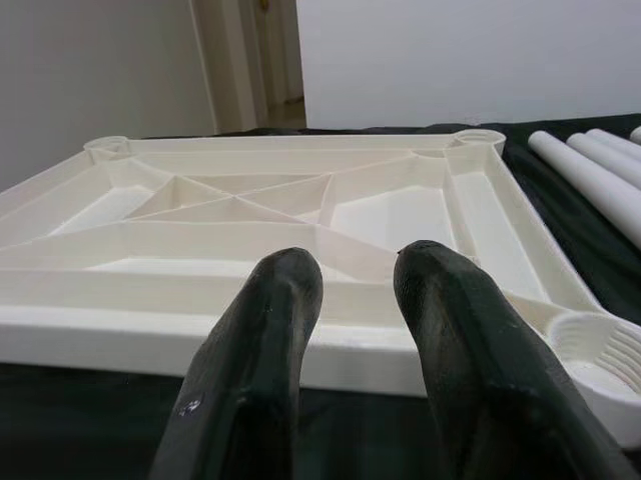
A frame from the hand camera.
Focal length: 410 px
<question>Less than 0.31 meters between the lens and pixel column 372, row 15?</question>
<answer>No.</answer>
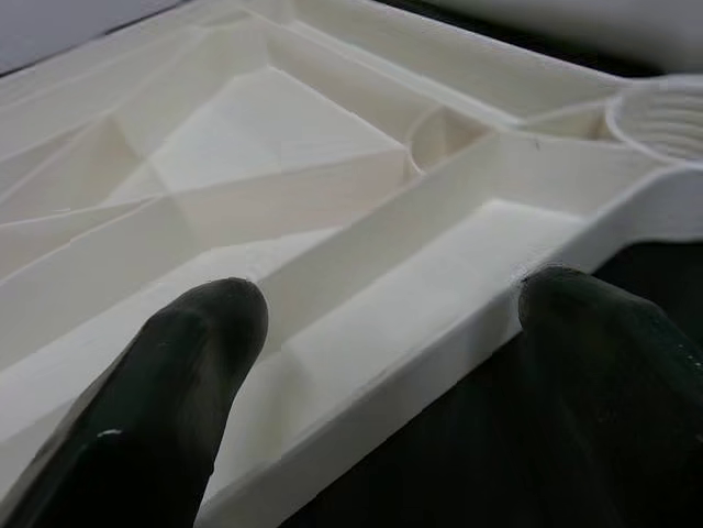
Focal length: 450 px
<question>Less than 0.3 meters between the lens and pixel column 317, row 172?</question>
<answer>Yes.</answer>
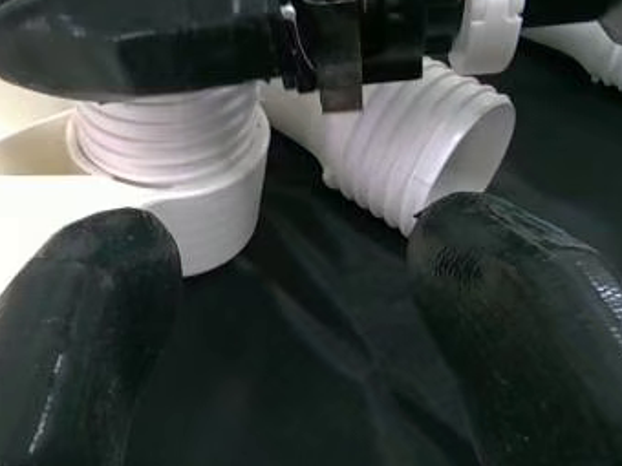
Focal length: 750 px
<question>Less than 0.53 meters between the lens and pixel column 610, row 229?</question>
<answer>Yes.</answer>
